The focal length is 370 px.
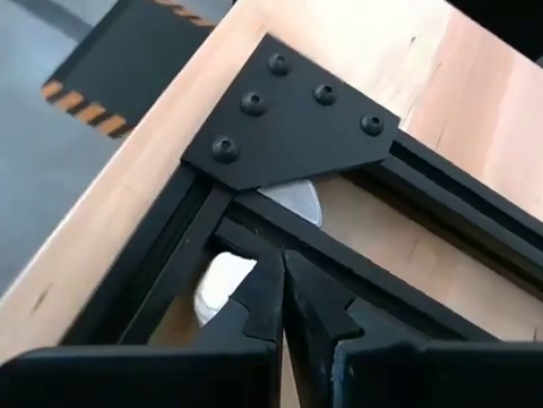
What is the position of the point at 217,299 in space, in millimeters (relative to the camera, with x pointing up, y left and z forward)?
(-26, 15, 99)

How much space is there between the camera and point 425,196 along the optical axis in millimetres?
136

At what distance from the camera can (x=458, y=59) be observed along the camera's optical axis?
174 millimetres

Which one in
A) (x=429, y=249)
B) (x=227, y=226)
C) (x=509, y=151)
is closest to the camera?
(x=227, y=226)

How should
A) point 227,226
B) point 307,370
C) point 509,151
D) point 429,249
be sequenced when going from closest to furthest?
point 307,370 < point 227,226 < point 429,249 < point 509,151

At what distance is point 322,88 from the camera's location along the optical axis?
0.406 feet

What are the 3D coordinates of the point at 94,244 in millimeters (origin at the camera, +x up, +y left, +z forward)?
(-12, 54, 108)

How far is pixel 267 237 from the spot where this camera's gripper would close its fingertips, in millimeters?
12

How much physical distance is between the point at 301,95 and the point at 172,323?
8.3cm

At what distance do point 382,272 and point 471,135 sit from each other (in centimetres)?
8.3

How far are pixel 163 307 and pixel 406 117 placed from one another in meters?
0.119

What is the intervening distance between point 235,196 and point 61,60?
1149mm

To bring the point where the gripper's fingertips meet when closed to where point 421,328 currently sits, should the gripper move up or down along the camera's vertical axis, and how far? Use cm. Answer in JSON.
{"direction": "down", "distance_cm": 2.2}

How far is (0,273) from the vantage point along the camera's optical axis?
817mm

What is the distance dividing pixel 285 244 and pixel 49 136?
1032mm

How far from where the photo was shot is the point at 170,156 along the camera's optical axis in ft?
0.393

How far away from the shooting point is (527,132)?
0.569 feet

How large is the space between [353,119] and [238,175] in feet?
0.148

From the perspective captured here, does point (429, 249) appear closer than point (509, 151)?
Yes

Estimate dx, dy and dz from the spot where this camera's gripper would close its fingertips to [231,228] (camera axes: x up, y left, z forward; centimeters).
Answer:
(1.2, 1.7, 0.1)

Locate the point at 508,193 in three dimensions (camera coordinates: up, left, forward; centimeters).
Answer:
(0.5, -9.9, 15.8)

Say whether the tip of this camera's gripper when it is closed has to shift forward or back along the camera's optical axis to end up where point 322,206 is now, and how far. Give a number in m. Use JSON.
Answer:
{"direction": "forward", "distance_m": 0.024}

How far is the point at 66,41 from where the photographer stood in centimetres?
103.3

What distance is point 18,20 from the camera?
1.013 m

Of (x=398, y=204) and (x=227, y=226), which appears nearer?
(x=227, y=226)

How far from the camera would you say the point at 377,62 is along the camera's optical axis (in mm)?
157
